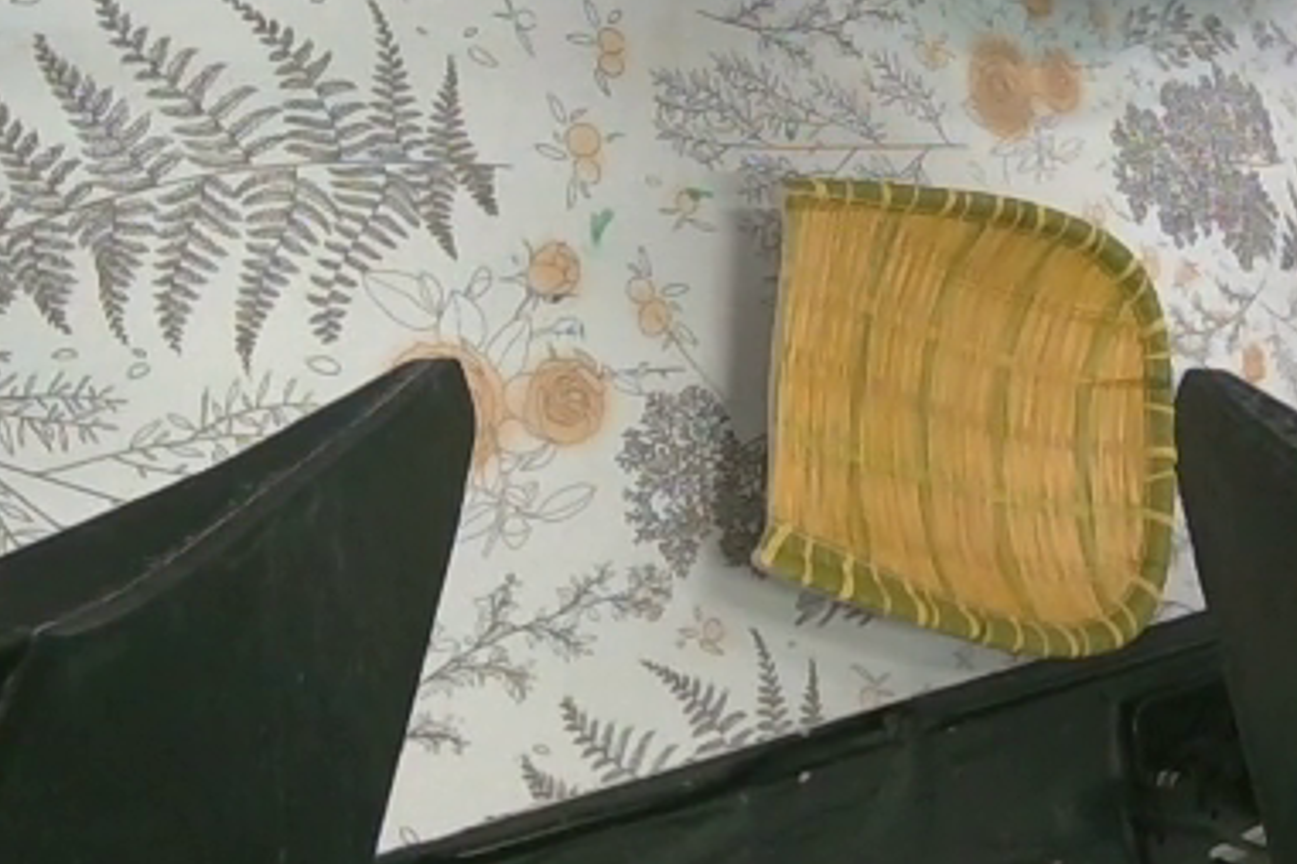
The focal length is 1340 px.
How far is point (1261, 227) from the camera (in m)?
0.697
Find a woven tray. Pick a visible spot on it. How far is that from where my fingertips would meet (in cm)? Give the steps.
Where the fingertips would meet: at (817, 400), depth ≈ 14.9 cm
Woven tray: at (974, 411), depth ≈ 51.7 cm
Ahead = object depth - fingertip depth = 51.7 - 14.9 = 36.8 cm
Right of the fingertips ≈ 5.7 cm
Down from the fingertips ≈ 4.9 cm
Straight-line distance = √(ahead² + right² + down²) = √(36.8² + 5.7² + 4.9²) = 37.6 cm
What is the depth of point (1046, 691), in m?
0.527
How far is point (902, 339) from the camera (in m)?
0.485
